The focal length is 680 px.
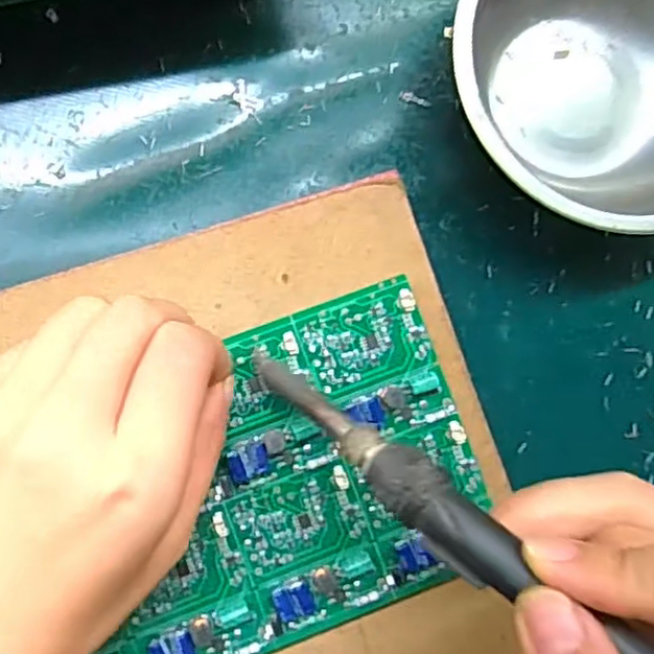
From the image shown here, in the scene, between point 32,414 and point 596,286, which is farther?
point 596,286

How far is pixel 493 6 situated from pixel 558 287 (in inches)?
4.56

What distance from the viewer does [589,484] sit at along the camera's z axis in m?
0.203

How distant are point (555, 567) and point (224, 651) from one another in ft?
0.391

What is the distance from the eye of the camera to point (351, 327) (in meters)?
0.250

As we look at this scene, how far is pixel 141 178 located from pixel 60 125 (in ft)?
0.127

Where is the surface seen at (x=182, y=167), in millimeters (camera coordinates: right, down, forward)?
(-59, -64, 269)

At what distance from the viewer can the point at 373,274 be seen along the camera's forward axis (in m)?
0.266

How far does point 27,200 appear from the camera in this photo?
0.255m

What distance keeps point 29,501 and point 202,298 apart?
0.112 m

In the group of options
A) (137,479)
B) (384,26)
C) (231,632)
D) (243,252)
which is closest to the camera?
(137,479)

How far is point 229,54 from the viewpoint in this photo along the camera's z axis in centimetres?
27.7

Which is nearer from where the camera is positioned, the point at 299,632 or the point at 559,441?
the point at 299,632

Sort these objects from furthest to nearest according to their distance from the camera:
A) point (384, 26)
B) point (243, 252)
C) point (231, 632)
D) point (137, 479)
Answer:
point (384, 26), point (243, 252), point (231, 632), point (137, 479)

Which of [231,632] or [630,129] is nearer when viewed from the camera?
[231,632]

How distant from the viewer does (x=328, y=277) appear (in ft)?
0.864

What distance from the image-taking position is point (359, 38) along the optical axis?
0.954ft

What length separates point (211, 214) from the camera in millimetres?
273

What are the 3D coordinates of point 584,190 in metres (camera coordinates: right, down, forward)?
(0.103, -0.056, 0.299)

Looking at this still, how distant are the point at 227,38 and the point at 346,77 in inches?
2.03

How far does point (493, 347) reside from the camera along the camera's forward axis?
11.56 inches

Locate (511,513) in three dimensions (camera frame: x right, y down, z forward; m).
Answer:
(0.050, 0.052, 0.201)

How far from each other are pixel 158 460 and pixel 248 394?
0.081 meters
